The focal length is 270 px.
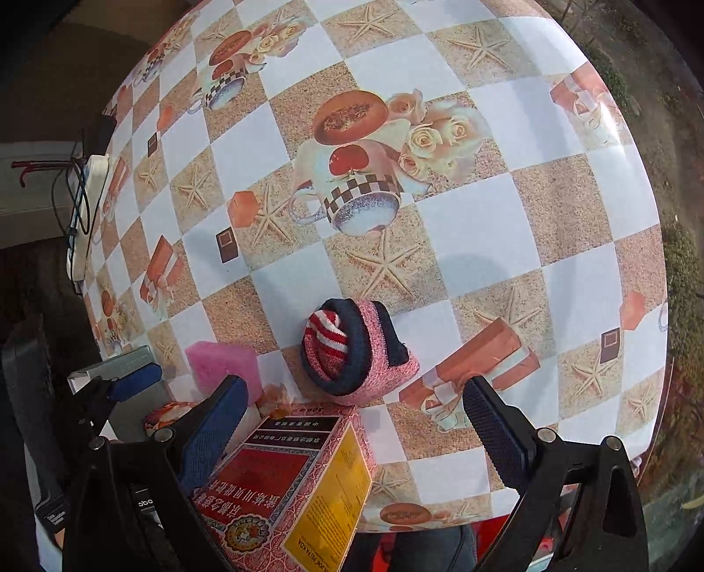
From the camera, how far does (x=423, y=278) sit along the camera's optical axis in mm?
164

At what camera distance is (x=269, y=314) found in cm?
20.1

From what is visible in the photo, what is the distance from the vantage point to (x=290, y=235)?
0.18 m

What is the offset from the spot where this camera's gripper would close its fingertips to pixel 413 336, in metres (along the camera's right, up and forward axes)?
(0.037, 0.013, 0.045)

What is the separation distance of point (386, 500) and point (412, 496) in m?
0.03

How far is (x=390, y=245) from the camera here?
0.17m

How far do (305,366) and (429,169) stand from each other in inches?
5.69

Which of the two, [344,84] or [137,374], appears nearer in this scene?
[344,84]

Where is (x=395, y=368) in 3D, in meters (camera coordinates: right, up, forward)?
(0.024, -0.039, 0.154)

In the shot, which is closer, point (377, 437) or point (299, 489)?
point (299, 489)

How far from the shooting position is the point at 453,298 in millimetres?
162

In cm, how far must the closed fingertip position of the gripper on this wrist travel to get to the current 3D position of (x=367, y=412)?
8.5

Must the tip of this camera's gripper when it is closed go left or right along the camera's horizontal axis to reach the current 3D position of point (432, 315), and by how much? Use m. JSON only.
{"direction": "right", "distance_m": 0.048}

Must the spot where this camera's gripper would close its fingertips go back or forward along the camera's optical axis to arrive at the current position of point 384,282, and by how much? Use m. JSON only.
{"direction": "forward", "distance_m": 0.042}

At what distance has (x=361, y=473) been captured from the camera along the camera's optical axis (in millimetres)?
176

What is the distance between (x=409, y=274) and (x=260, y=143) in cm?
14.8

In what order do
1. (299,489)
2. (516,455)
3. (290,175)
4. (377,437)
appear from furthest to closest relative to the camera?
(377,437) → (290,175) → (299,489) → (516,455)

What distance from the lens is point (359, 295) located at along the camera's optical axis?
0.584ft

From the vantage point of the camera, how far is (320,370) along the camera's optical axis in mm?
156

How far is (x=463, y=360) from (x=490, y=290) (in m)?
0.05

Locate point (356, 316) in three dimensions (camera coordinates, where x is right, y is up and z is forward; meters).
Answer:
(0.001, -0.009, 0.156)

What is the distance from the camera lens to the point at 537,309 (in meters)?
0.15

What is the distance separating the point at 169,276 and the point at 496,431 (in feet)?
0.94

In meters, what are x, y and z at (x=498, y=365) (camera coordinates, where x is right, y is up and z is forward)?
(0.098, -0.044, 0.163)

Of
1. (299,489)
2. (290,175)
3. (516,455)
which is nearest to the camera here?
(516,455)

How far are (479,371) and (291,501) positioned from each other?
5.59 inches

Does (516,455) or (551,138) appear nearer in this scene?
(516,455)
